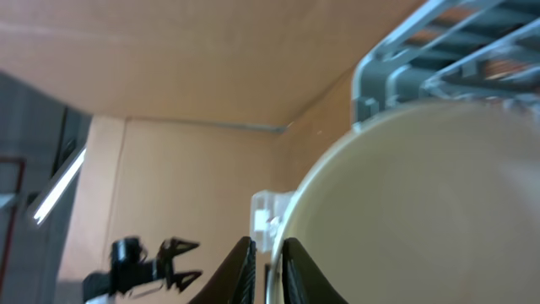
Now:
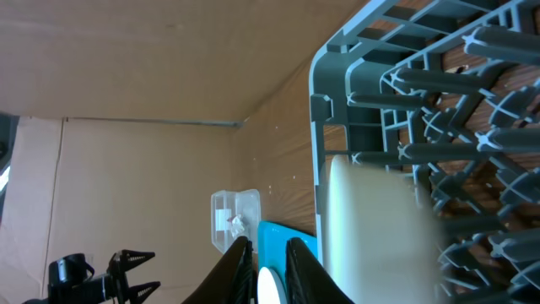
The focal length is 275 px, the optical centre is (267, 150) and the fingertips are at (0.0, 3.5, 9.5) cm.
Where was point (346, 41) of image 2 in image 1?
[390, 50]
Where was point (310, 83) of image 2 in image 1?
[355, 88]
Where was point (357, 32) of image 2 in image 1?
[400, 42]
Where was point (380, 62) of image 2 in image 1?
[424, 67]
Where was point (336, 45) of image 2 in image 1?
[380, 53]
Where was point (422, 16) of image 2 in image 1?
[463, 27]
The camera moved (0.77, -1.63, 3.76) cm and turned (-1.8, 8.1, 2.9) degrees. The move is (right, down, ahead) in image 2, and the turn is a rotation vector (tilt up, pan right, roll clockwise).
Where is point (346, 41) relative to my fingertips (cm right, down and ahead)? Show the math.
Same point in image 1: (390, 50)
Lens distortion: small
Corrected for the turn = (390, 50) rotated by (1.8, -8.1, -2.9) degrees = (342, 40)
Disparity in x = 342 - 346 = -4 px, too small to triangulate
Depth by eye ≈ 25.3 cm
Right of the camera = (x - centre x) * depth / focal length = (346 - 267) * 25.3 / 275 = 7.3 cm
Down from the camera = (y - centre y) * depth / focal length = (41 - 150) * 25.3 / 275 = -10.0 cm
From the fingertips = (right, down, depth) - fingertips = (7.3, -10.0, 25.3) - (0.0, 3.5, 9.5) = (7.3, -13.5, 15.8) cm
If I closed now, would that point be between the fingertips? no
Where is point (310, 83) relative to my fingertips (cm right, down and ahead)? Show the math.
Same point in image 1: (355, 88)
Lens distortion: small
Corrected for the turn = (355, 88) rotated by (1.8, -8.1, -2.9) degrees = (311, 78)
Disparity in y = 78 - 83 = -5 px, too small to triangulate
Depth by eye ≈ 29.1 cm
Right of the camera = (x - centre x) * depth / focal length = (310 - 267) * 29.1 / 275 = 4.6 cm
Down from the camera = (y - centre y) * depth / focal length = (83 - 150) * 29.1 / 275 = -7.1 cm
From the fingertips = (right, down, depth) - fingertips = (4.6, -7.1, 29.1) - (0.0, 3.5, 9.5) = (4.6, -10.6, 19.6) cm
If I closed now, would that point be between the fingertips? no
